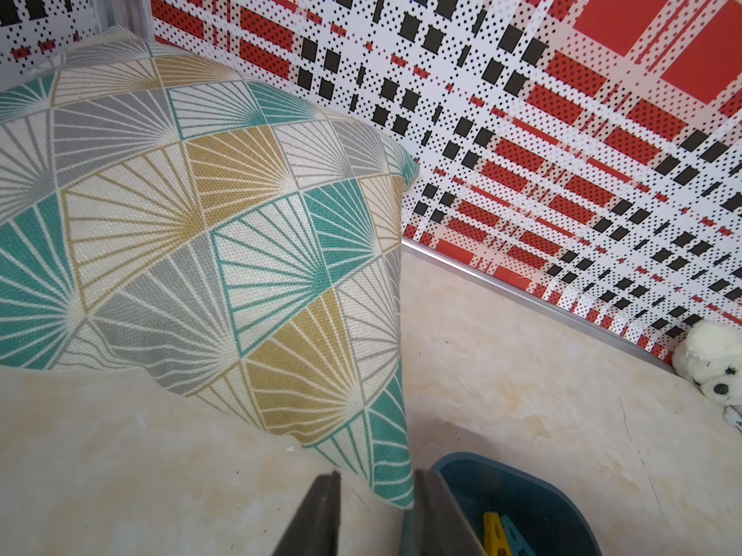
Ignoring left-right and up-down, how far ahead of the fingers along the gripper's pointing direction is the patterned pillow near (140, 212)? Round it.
Roughly 5in.

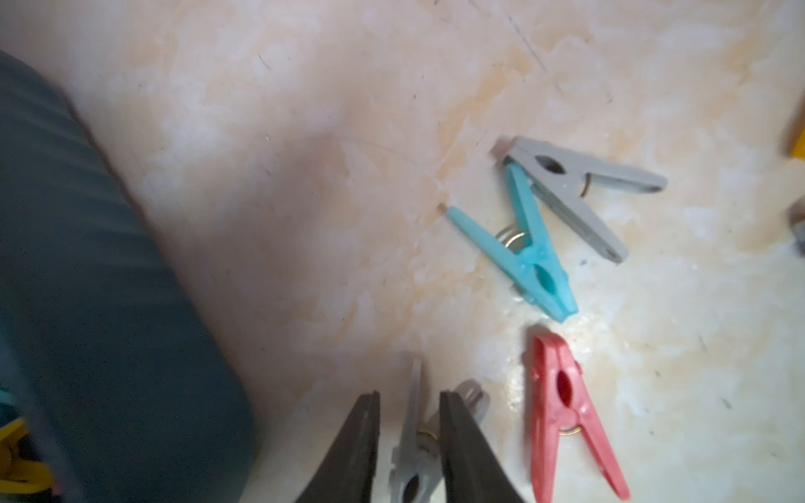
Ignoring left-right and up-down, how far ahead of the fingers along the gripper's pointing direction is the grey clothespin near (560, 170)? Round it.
Roughly 2in.

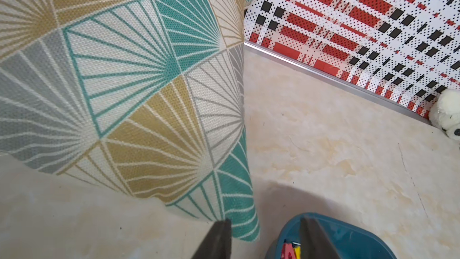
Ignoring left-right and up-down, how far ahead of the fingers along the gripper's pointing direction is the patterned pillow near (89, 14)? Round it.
Roughly 4in.

